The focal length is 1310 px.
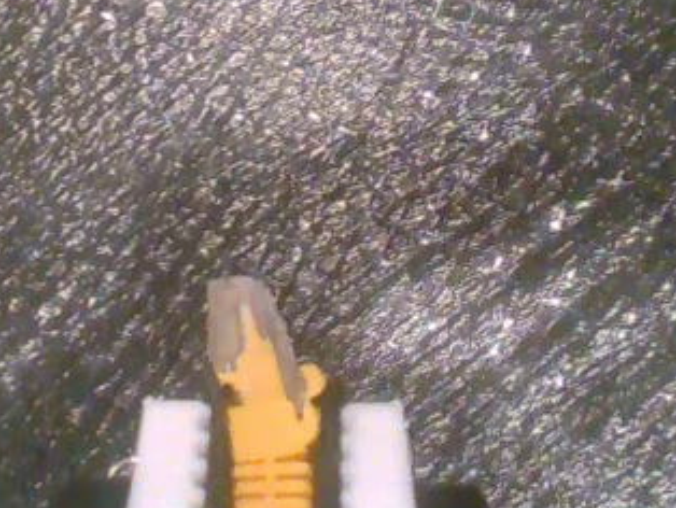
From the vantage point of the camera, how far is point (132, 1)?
1.126 feet

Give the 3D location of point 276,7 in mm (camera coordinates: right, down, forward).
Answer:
(-16, -65, 343)

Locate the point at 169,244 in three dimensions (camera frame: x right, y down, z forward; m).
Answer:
(-0.044, -0.002, 0.341)

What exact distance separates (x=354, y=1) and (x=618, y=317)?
10.6 centimetres

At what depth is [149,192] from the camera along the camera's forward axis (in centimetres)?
34.1

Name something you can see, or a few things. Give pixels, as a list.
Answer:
- cable (265,489)
- plug (244,332)

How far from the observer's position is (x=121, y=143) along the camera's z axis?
34.2cm

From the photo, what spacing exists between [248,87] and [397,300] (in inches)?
2.67

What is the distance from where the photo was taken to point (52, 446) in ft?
1.118

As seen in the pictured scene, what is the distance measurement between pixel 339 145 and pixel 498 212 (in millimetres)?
45

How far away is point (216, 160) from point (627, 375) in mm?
118

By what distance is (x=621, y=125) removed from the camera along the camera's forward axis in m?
0.341

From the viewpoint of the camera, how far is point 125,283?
34.1 centimetres

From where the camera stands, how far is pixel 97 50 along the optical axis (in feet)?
1.125

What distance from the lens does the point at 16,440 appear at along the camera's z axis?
0.341m
